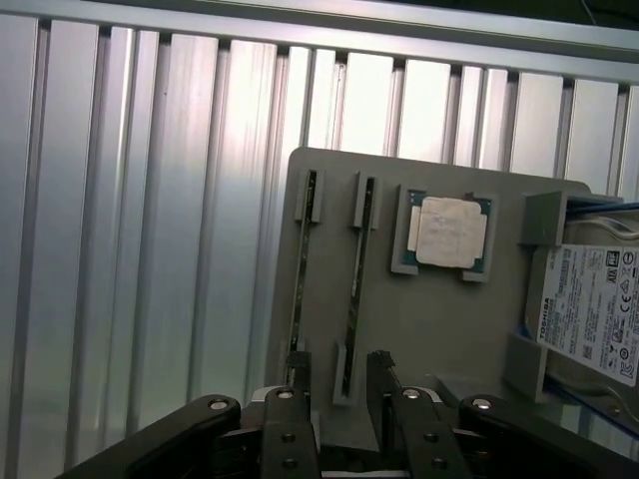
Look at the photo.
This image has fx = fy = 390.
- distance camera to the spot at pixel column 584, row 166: 11 in
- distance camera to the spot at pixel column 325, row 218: 10 in
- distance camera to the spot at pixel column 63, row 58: 10 in
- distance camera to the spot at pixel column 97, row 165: 10 in
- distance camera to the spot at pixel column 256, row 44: 10 in
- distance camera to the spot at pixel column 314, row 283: 10 in
